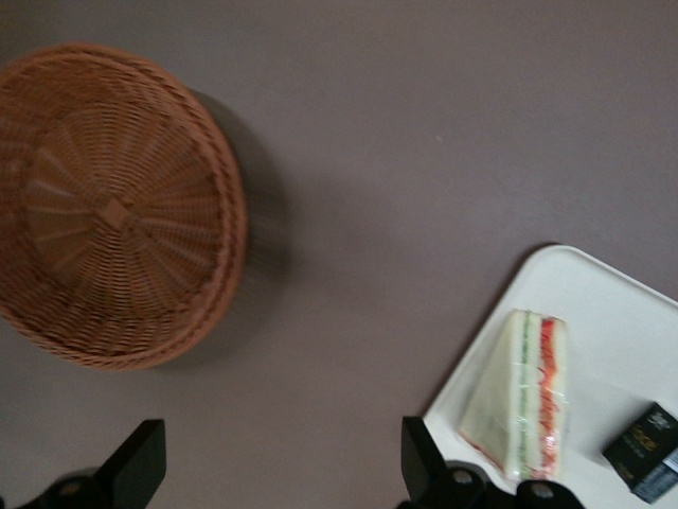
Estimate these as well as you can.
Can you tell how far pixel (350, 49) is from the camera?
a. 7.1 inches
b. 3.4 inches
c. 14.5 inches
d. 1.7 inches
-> c. 14.5 inches
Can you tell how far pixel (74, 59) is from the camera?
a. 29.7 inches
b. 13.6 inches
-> b. 13.6 inches
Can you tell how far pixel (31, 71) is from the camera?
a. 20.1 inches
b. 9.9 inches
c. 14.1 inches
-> c. 14.1 inches
